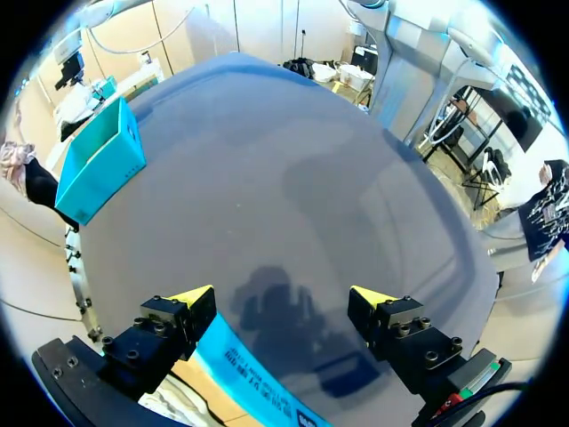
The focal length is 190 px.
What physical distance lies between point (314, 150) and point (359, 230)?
0.699 feet

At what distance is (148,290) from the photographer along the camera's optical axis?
28.6 cm

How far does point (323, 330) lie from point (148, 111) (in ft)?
2.974

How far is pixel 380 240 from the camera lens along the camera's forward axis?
13.29 inches

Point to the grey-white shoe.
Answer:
(170, 405)

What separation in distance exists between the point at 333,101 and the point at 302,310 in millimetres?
598

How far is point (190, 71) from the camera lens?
26.21 inches

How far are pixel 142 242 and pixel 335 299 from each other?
0.408 m

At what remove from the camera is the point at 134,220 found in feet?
1.130

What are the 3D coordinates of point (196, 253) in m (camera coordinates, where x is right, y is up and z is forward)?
(-0.161, -0.067, 0.321)

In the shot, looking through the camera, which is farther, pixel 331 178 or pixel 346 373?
pixel 331 178

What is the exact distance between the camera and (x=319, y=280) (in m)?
0.309

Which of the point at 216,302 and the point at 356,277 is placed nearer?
the point at 216,302

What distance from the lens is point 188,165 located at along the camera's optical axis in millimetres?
403

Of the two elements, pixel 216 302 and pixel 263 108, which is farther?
pixel 263 108

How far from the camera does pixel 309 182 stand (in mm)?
385

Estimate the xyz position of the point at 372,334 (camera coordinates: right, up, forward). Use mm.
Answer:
(44, -58, 73)

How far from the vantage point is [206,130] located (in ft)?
1.484
